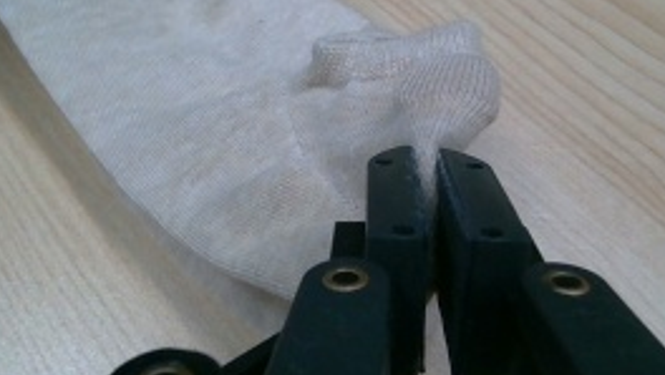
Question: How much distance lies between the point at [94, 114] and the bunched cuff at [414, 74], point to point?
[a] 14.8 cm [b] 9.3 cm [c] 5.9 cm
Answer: [b] 9.3 cm

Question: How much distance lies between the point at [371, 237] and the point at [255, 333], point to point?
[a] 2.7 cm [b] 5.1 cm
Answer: [b] 5.1 cm

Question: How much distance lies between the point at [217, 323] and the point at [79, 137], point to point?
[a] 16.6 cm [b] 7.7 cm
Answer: [b] 7.7 cm

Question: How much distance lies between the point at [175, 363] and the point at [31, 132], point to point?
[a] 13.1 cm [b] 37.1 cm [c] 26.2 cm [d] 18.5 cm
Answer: [a] 13.1 cm

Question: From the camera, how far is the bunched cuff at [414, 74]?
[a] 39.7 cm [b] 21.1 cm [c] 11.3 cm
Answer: [c] 11.3 cm

